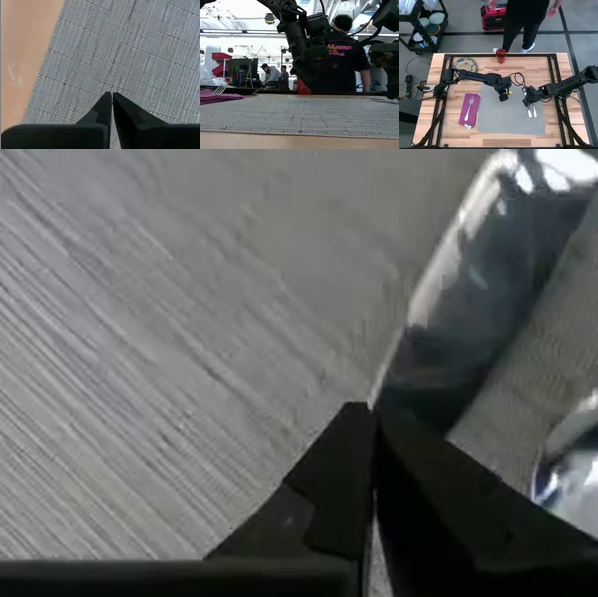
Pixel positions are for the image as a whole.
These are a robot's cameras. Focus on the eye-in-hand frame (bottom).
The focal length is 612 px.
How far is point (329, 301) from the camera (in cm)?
12.0
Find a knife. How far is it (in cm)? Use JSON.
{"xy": [529, 271], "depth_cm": 10.5}
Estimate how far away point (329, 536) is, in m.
0.061
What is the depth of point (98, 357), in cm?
14.1
